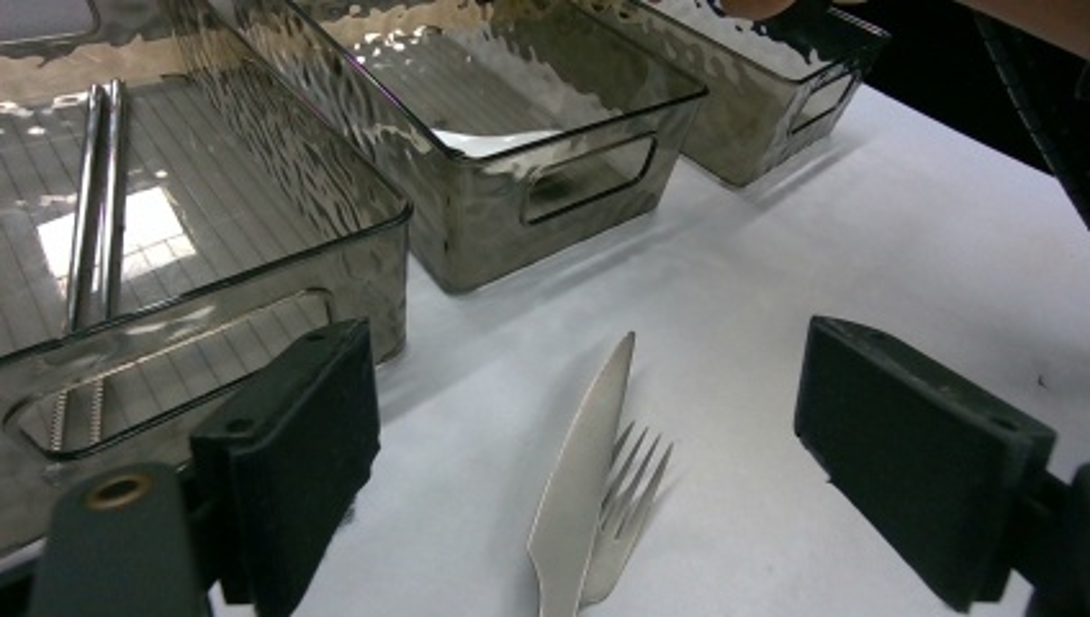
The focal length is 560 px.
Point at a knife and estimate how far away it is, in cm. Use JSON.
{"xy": [566, 520], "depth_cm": 18.4}
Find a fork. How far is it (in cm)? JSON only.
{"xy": [631, 497], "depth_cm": 21.2}
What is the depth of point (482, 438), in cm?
21.8
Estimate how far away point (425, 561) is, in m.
0.185
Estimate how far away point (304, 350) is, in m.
0.083
